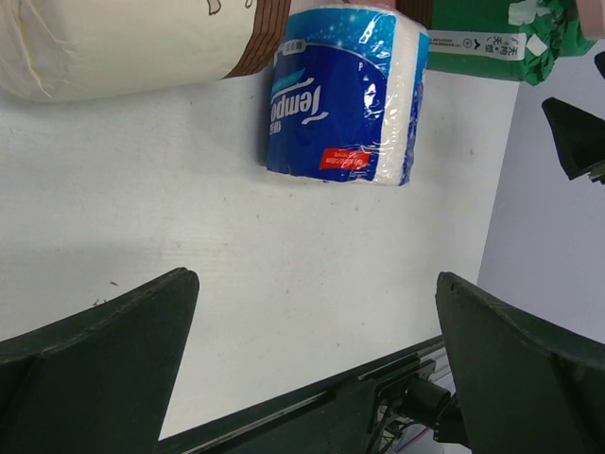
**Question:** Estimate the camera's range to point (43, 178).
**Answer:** 22.0 cm.

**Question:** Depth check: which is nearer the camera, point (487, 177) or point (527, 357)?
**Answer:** Point (527, 357).

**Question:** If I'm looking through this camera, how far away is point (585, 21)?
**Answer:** 29.1 cm.

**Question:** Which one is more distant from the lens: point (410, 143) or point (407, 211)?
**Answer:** Point (407, 211).

